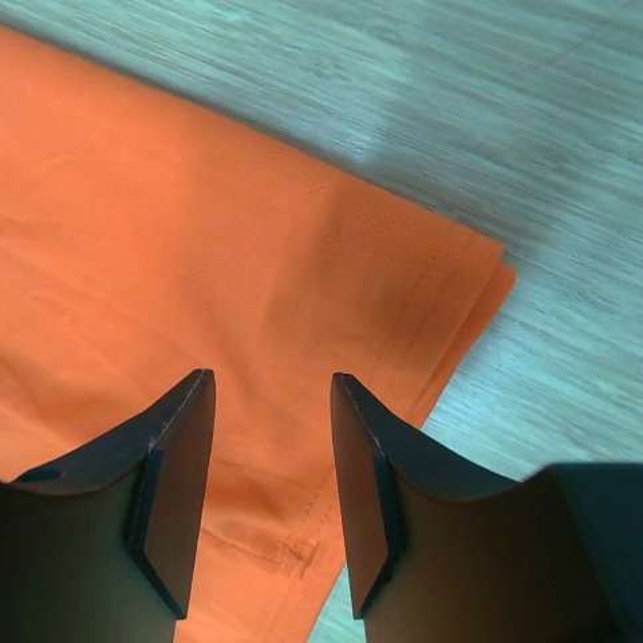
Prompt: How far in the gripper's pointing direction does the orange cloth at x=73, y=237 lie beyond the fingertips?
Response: 2.8 inches

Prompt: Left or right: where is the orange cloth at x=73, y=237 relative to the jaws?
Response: left

